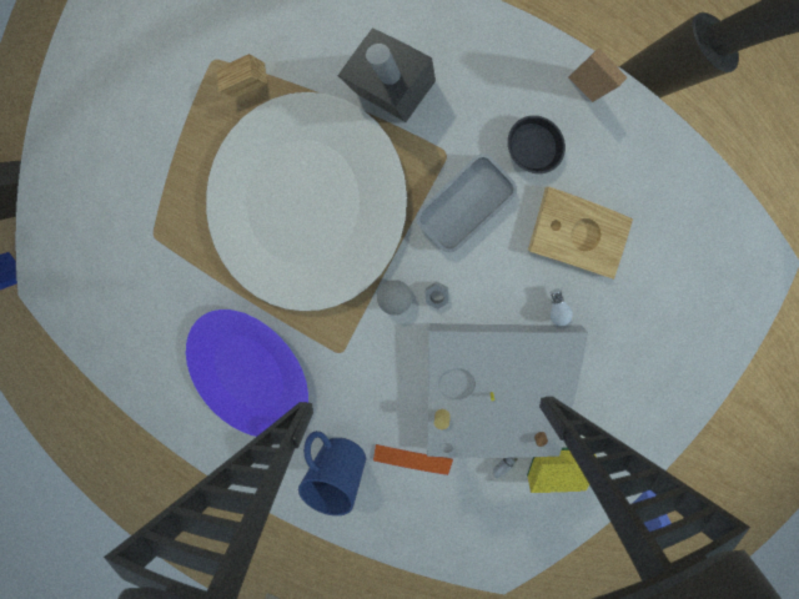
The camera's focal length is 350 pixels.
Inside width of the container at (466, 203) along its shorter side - 5 centimetres
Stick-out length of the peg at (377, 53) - 5 centimetres
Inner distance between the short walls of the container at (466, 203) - 10 centimetres
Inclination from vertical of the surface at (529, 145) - 90 degrees
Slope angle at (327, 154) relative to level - 1 degree
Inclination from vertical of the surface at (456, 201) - 90 degrees
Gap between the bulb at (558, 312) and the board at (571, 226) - 3 centimetres
